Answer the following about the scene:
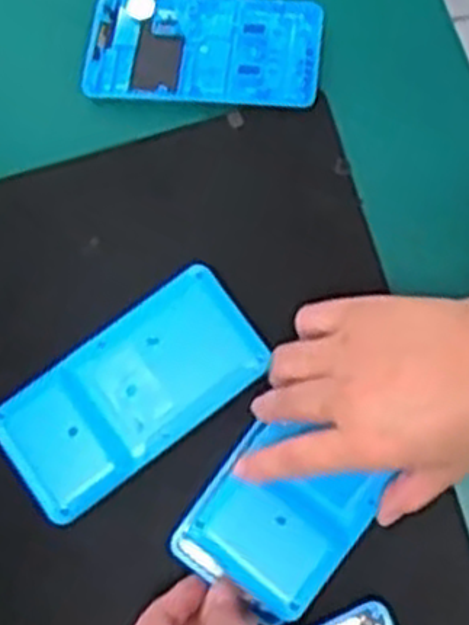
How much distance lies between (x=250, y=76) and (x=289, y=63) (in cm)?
2.4

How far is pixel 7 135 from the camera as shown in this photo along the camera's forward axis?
62.5 centimetres

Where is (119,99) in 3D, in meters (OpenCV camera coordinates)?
(-0.067, -0.124, 0.602)

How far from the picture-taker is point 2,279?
0.596m

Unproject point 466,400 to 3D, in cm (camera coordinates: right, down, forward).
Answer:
(10.0, 3.8, 44.7)

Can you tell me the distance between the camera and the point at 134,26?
1.999ft

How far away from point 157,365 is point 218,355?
0.032m

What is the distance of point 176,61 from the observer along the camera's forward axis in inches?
23.67

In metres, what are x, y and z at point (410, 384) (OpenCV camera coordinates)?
(0.077, 0.031, 0.456)

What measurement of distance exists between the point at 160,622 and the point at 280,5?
1.121ft

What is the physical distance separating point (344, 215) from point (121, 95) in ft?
0.486

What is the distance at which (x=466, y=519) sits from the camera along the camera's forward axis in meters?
0.557

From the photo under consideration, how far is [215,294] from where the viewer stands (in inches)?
22.27

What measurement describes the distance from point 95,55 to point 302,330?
22.5 cm

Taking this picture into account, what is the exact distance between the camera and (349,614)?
1.792 ft

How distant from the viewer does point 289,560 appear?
0.520 metres

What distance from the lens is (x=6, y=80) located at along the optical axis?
2.077ft

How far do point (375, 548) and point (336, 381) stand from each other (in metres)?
0.118
